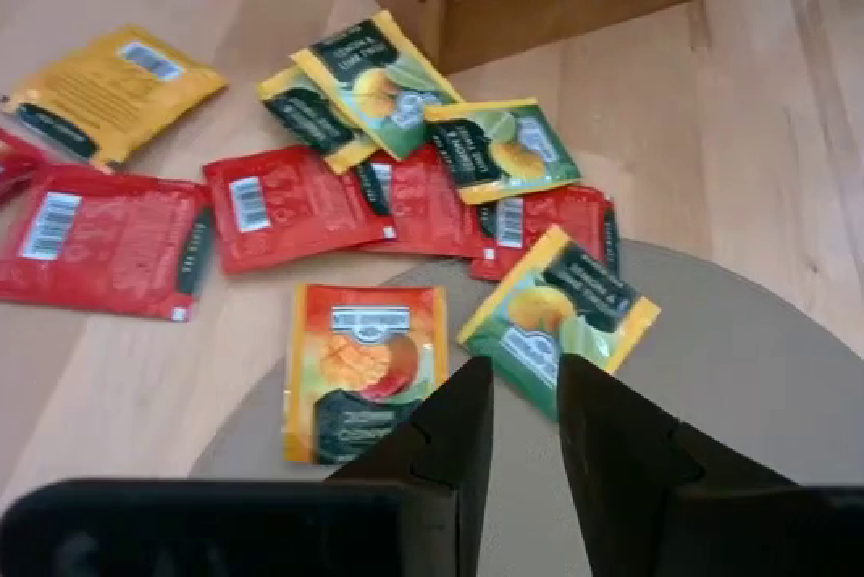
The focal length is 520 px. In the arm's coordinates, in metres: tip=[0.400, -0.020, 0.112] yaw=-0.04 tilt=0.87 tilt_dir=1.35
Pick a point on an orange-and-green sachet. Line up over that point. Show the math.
Orange-and-green sachet: pixel (362, 367)
Where the gripper would land: (447, 476)
Offset right in the picture ≈ -0.038 m
Offset up in the picture ≈ 0.041 m
Picture right, in the arm's axes = (cos(yaw), sin(yaw)) = (cos(-0.04), sin(-0.04)) = (0.999, -0.040)
Picture up, in the arm's axes = (-sin(yaw), cos(yaw)) = (0.040, 0.999)
Move = offset right × picture right + offset up × picture up = -0.038 × (0.999, -0.040) + 0.041 × (0.040, 0.999) = (-0.036, 0.042) m
Target = tip + move = (0.400, -0.020) + (-0.036, 0.042) = (0.364, 0.022) m
Distance to move = √((-0.036)² + 0.042²) = 0.055 m
Lined up before the move (within 0.02 m)? 0.055 ≥ 0.02, so no
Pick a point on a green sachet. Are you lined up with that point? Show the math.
Green sachet: pixel (559, 315)
Where the gripper would land: (447, 476)
Offset right in the picture ≈ 0.048 m
Offset up in the picture ≈ 0.070 m
Picture right, in the arm's axes = (cos(yaw), sin(yaw)) = (cos(-0.04), sin(-0.04)) = (0.999, -0.040)
Picture up, in the arm's axes = (-sin(yaw), cos(yaw)) = (0.040, 0.999)
Move = offset right × picture right + offset up × picture up = 0.048 × (0.999, -0.040) + 0.070 × (0.040, 0.999) = (0.051, 0.068) m
Target = tip + move = (0.400, -0.020) + (0.051, 0.068) = (0.451, 0.048) m
Distance to move = √(0.051² + 0.068²) = 0.085 m
Lined up (within 0.02 m)? 0.085 ≥ 0.02, so no
